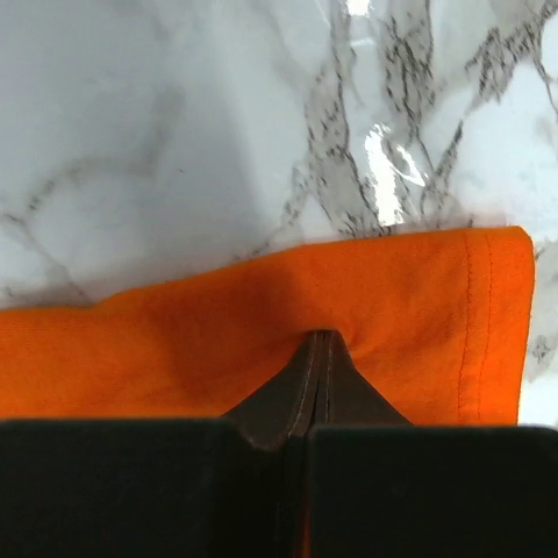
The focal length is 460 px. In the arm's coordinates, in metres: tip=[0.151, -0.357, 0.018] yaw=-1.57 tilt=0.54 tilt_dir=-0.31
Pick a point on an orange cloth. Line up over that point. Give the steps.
Orange cloth: pixel (428, 307)
Where the gripper would land: (323, 336)
Error right in the picture: about 0.033 m
Error up in the picture: about 0.012 m
Picture right, in the arm's axes = (cos(yaw), sin(yaw)) = (cos(-1.57), sin(-1.57)) = (0.001, -1.000)
Picture up, in the arm's axes = (-sin(yaw), cos(yaw)) = (1.000, 0.001)
Move = error right * picture right + error up * picture up = 0.033 * (0.001, -1.000) + 0.012 * (1.000, 0.001) = (0.012, -0.033) m
Target = tip + move = (0.151, -0.357) + (0.012, -0.033) = (0.163, -0.390) m
Length of the move = sqrt(0.012^2 + (-0.033)^2) = 0.035 m
Lined up before the move (within 0.02 m)? 0.035 >= 0.02, so no
